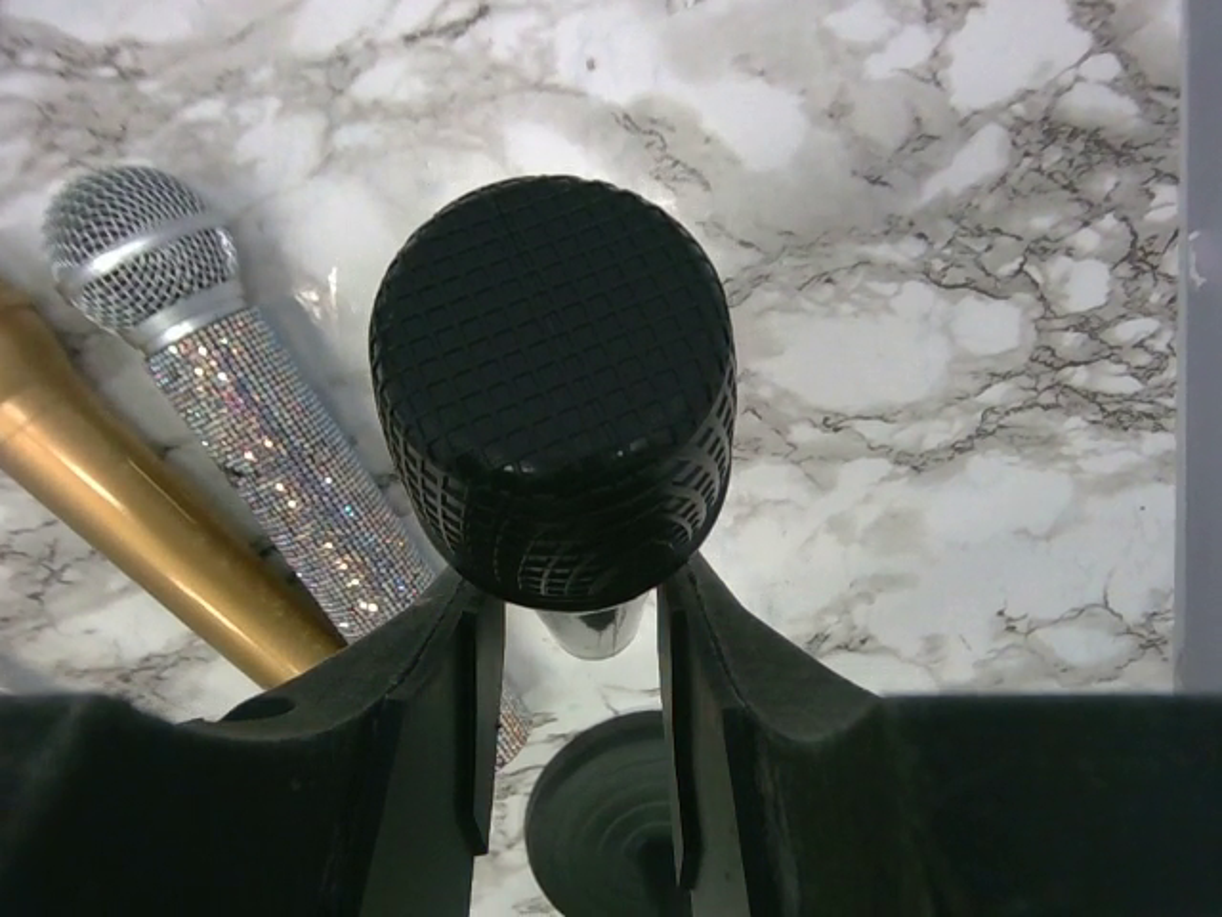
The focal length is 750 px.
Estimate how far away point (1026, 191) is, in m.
0.291
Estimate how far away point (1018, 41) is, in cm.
27.6
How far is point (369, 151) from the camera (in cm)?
25.4
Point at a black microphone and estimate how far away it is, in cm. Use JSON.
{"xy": [554, 363], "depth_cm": 8.5}
